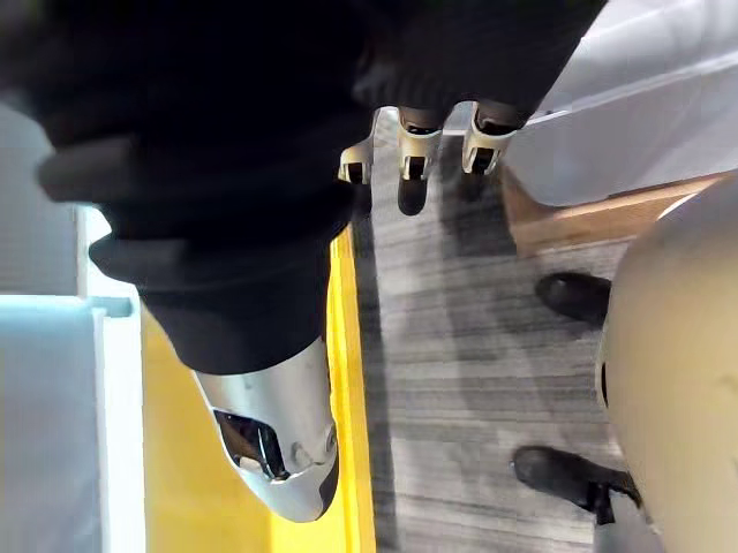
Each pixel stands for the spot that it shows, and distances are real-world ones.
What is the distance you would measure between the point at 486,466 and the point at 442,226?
16.60 inches

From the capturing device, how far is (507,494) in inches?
22.49

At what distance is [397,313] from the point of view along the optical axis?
26.86 inches

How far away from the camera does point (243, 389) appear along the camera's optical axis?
0.071 m

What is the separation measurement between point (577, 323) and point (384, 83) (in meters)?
0.588

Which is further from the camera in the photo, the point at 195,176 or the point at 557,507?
the point at 557,507

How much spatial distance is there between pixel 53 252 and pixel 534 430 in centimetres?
113.8

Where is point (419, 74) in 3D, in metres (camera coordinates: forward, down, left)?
(0.062, -0.038, -0.010)

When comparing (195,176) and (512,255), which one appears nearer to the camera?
(195,176)

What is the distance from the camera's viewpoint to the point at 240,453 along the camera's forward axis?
3.17 inches

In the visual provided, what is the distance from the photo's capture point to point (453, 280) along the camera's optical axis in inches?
24.98

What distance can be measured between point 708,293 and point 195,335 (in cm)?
16.0

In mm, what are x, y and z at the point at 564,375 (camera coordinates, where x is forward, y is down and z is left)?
(545, 130, -312)

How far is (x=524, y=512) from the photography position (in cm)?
55.9

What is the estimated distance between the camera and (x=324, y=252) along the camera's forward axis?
6.8cm

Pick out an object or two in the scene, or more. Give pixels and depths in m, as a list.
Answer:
- grey carpet floor (461, 347): 0.620 m

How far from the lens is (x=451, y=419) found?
62.1cm

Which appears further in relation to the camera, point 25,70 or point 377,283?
point 377,283
